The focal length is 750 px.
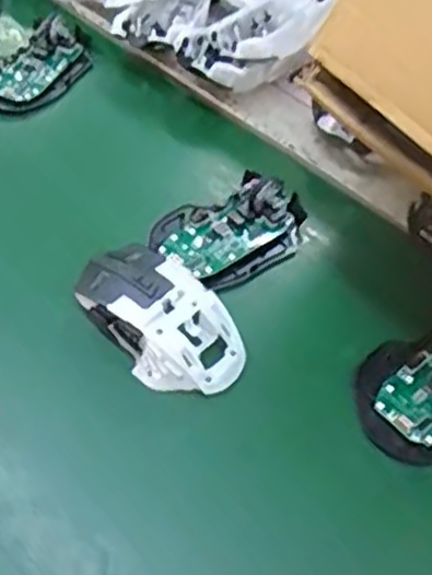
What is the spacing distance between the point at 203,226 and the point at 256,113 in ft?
0.456

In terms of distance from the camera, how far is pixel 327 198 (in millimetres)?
605

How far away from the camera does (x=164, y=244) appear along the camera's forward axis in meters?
0.500

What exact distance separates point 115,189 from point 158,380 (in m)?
0.187

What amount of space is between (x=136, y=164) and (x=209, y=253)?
0.443 feet

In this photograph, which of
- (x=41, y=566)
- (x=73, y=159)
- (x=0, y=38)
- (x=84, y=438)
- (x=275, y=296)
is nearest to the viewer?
(x=41, y=566)

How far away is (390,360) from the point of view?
461 millimetres

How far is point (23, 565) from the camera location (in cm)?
38.0

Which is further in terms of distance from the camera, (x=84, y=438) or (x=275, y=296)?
(x=275, y=296)

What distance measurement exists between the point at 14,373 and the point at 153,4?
0.350m

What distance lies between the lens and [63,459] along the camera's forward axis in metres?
0.419

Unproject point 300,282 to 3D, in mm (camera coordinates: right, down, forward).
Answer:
(55, -4, 506)

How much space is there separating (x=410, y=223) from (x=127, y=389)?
225 mm

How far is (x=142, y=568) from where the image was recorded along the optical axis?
1.278 feet

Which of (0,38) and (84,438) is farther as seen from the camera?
(0,38)

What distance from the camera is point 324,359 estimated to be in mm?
463

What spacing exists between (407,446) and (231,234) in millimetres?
174

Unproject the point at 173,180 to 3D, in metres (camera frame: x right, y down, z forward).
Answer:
(-0.034, -0.086, 0.595)

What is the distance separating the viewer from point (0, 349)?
0.462 m

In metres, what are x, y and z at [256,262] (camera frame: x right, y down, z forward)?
(0.026, -0.017, 0.504)

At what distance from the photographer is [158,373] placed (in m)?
0.445

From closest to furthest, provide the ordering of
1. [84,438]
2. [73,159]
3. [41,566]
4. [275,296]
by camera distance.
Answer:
[41,566] → [84,438] → [275,296] → [73,159]

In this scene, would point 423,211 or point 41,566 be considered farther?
point 423,211
